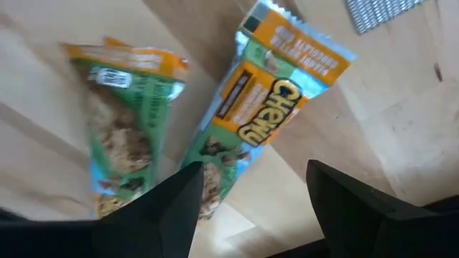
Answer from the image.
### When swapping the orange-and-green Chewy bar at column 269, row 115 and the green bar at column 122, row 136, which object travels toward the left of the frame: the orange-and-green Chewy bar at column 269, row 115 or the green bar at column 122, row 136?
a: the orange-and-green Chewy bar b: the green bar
a

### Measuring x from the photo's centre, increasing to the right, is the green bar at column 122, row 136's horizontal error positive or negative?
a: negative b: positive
a

